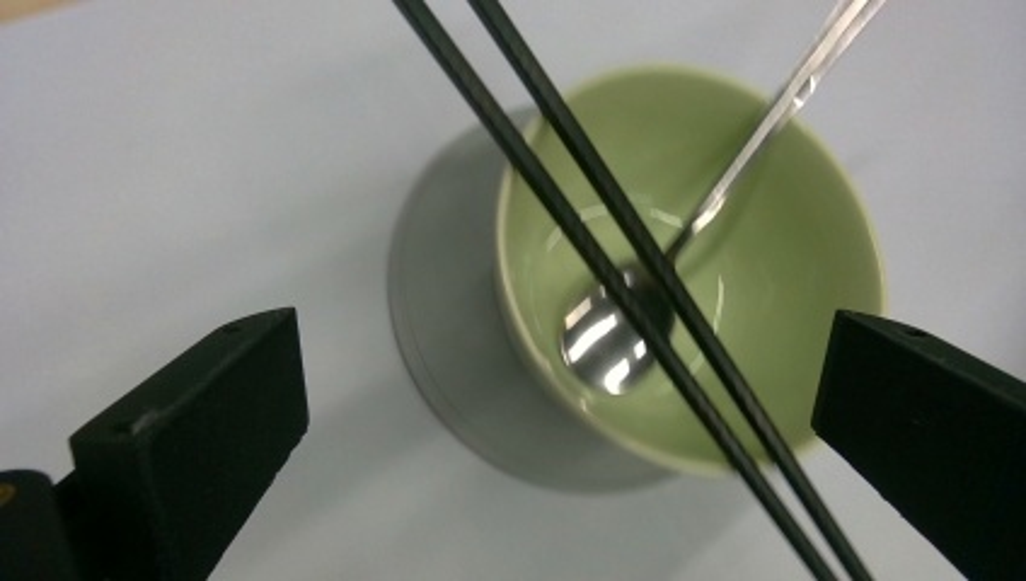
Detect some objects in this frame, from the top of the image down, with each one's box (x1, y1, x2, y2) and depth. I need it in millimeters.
- silver metal spoon: [561, 0, 886, 395]; 174 mm
- green bowl: [496, 65, 886, 474]; 186 mm

